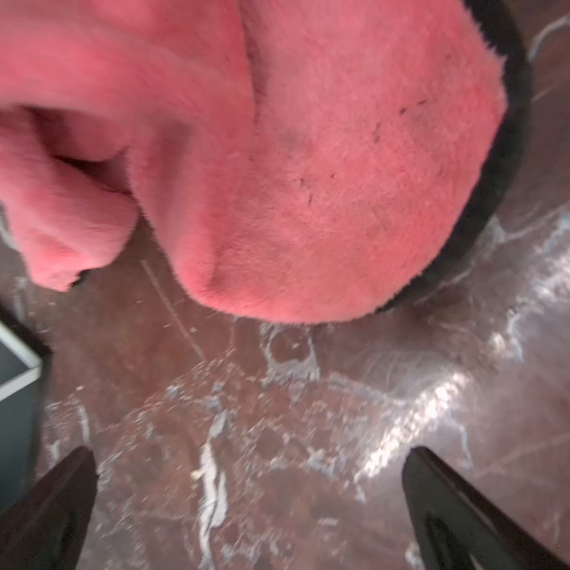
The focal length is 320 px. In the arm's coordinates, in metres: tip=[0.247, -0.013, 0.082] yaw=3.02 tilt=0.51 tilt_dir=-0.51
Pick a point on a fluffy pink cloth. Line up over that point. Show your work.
Fluffy pink cloth: at (289, 129)
Going straight down, the gripper lands at: (309, 367)
Error right in the picture ≈ -0.010 m
Error up in the picture ≈ 0.092 m
Picture right, in the arm's axes = (cos(yaw), sin(yaw)) = (cos(3.02), sin(3.02)) = (-0.993, 0.121)
Picture up, in the arm's axes = (-sin(yaw), cos(yaw)) = (-0.121, -0.993)
Move = error right × picture right + error up × picture up = -0.010 × (-0.993, 0.121) + 0.092 × (-0.121, -0.993) = (-0.001, -0.093) m
New position = tip + move = (0.247, -0.013) + (-0.001, -0.093) = (0.246, -0.106) m
Length of the move = √((-0.001)² + (-0.093)²) = 0.093 m
Lined up already (within 0.02 m)? 0.093 ≥ 0.02, so no
